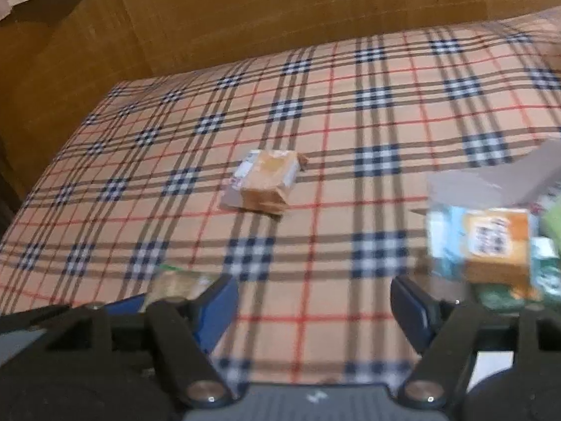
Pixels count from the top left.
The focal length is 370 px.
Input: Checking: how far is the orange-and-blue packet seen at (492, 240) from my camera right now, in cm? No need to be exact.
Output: 19 centimeters
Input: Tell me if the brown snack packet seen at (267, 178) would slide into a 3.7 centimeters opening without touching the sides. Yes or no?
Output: No
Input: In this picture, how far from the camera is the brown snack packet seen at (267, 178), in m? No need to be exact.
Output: 0.30 meters
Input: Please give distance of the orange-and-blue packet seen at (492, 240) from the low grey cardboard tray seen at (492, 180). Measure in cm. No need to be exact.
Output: 7 centimeters
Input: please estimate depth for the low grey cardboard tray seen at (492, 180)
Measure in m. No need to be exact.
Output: 0.24 meters
